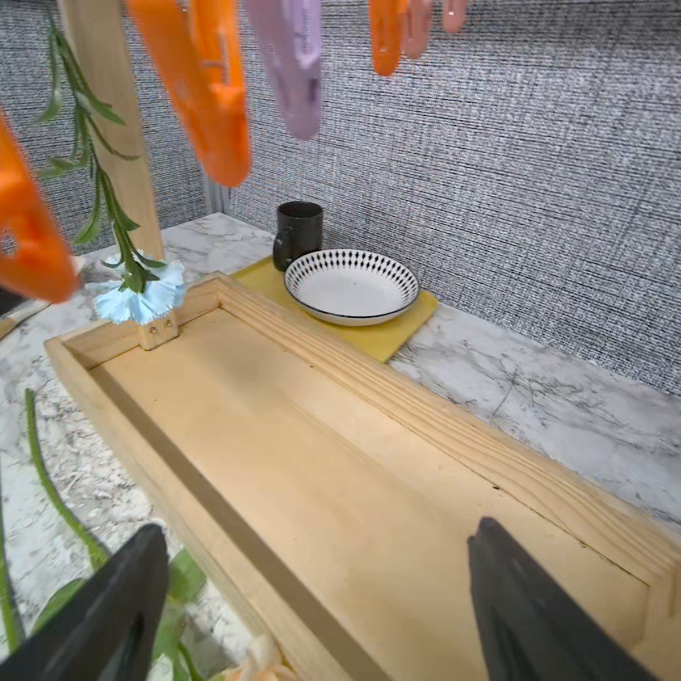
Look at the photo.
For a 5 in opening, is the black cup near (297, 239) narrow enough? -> Yes.
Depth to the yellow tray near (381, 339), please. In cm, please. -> 53.3 cm.
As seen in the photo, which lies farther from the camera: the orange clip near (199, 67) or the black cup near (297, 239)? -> The black cup.
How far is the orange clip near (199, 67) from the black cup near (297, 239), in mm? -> 540 mm.
